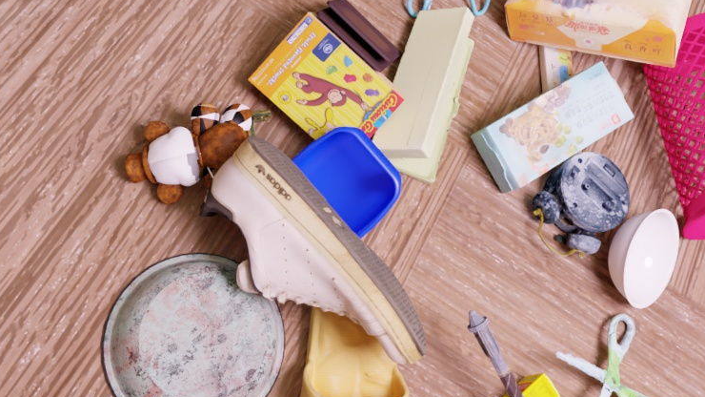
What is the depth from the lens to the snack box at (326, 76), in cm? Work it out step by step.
Opposite edges: (278, 45), (376, 131)
Real span across the view ≈ 13.1 cm
Span in pixels = √((376 − 278)² + (131 − 45)²) = 130 px
Focal length ≈ 870 px
Distance = focal length × real span / span in pixels = 870 × 13.1 / 130 = 87.7 cm
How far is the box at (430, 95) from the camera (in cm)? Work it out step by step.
Opposite edges: (454, 7), (402, 174)
Real span across the view ≈ 18.6 cm
Span in pixels = √((454 − 402)² + (174 − 7)²) = 175 px
Distance = focal length × real span / span in pixels = 870 × 18.6 / 175 = 92.5 cm
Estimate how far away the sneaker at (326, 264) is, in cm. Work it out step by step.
Opposite edges: (228, 158), (413, 363)
Real span across the view ≈ 23.8 cm
Span in pixels = √((413 − 228)² + (363 − 158)²) = 276 px
Distance = focal length × real span / span in pixels = 870 × 23.8 / 276 = 75.0 cm
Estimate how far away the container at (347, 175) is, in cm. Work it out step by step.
Opposite edges: (319, 137), (387, 213)
Real span across the view ≈ 9.6 cm
Span in pixels = √((387 − 319)² + (213 − 137)²) = 102 px
Distance = focal length × real span / span in pixels = 870 × 9.6 / 102 = 81.9 cm
